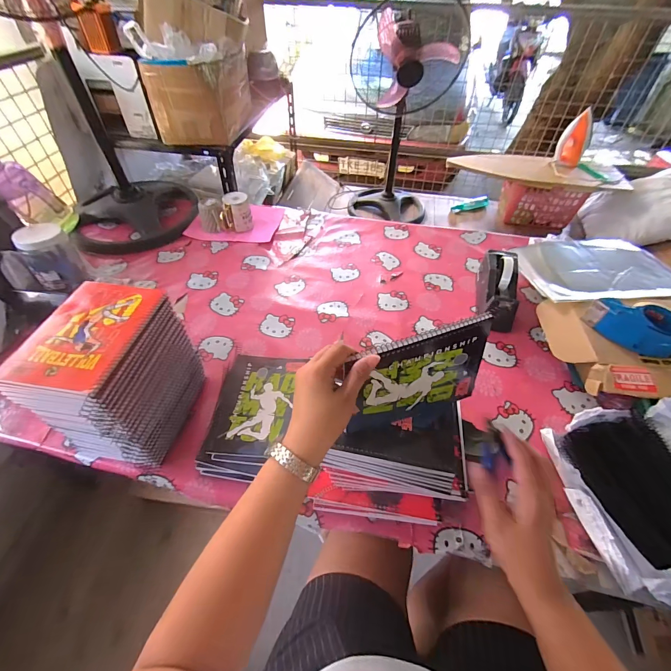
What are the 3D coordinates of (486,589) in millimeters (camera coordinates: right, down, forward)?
(242, 408, 539)

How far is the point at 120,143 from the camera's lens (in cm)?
120.0

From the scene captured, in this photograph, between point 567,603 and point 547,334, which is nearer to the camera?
point 567,603

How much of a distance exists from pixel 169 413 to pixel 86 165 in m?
1.118

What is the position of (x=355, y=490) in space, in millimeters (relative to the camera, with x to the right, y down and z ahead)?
(30, 236, 510)

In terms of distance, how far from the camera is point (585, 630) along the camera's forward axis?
313mm

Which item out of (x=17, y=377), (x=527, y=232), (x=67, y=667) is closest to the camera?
(x=17, y=377)

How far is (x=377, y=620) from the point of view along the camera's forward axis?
47.3cm

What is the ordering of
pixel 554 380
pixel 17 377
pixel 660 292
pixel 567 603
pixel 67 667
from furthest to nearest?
pixel 67 667 → pixel 660 292 → pixel 554 380 → pixel 17 377 → pixel 567 603

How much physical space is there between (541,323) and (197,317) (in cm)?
80.3

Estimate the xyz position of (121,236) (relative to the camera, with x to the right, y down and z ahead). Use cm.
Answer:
(-68.4, -31.5, 107.4)

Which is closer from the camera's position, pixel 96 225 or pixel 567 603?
pixel 567 603

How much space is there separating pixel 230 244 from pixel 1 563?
1.108m

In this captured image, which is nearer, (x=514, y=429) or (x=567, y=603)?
(x=567, y=603)

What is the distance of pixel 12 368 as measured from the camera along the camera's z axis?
43.0 cm

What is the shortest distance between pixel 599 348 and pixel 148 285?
1.059m

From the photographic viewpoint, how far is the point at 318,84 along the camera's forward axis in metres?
1.657

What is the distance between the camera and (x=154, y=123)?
3.516 ft

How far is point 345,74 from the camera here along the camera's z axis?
5.296ft

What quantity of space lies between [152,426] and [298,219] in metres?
0.796

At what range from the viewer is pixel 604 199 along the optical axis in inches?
62.75

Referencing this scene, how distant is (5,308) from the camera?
0.752 metres

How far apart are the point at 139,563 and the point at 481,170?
84.38 inches
